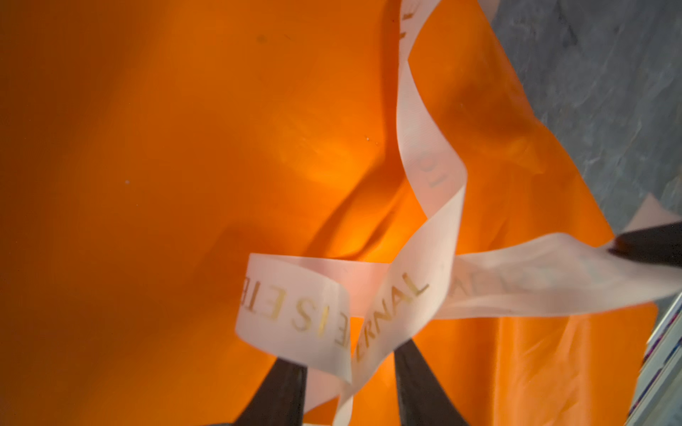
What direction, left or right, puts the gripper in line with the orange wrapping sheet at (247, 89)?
Left.
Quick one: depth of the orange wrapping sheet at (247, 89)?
87 millimeters.
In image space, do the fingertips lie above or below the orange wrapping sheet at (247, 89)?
Below.
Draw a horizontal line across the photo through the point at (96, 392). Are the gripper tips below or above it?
Above.
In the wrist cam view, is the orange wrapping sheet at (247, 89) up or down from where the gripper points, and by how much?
85 millimeters up.
